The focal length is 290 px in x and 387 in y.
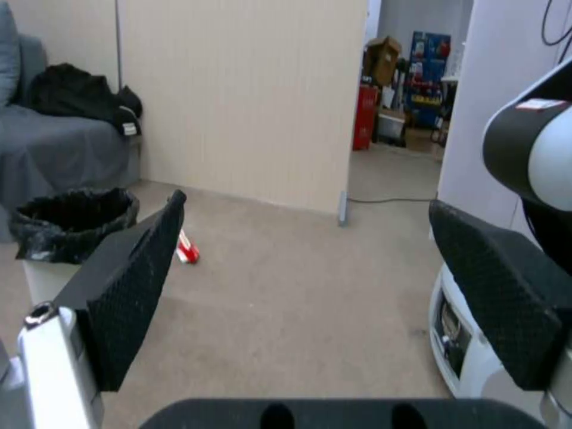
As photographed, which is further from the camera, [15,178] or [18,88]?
[18,88]

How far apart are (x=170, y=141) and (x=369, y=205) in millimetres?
1220

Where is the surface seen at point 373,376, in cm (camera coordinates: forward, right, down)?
(71.2, 21.1, 30.1)

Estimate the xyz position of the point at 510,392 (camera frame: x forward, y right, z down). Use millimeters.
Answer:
(511, 397, 240)

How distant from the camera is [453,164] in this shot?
1.380m

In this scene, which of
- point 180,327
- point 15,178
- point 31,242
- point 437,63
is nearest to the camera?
point 31,242

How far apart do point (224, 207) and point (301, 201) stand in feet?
1.370

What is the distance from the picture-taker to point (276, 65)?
1490mm

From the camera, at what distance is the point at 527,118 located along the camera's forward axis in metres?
0.532

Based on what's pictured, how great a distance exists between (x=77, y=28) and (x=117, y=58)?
9.78 inches

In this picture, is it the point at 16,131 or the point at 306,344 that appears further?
the point at 16,131

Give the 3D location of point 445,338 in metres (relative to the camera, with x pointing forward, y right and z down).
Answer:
(0.695, 0.380, 0.226)

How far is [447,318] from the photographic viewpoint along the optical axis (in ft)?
2.317

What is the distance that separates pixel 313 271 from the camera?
3.571 feet

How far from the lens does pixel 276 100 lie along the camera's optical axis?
152.8 centimetres

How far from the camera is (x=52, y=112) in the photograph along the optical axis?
1.364 metres

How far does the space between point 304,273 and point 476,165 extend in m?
0.950

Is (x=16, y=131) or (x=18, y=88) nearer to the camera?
(x=16, y=131)

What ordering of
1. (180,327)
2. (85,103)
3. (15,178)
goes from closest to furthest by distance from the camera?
1. (180,327)
2. (15,178)
3. (85,103)

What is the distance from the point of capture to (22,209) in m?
0.638

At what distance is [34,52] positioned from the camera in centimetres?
156.6

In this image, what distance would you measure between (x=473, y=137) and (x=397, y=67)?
4296 mm

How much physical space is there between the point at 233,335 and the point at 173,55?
49.35 inches
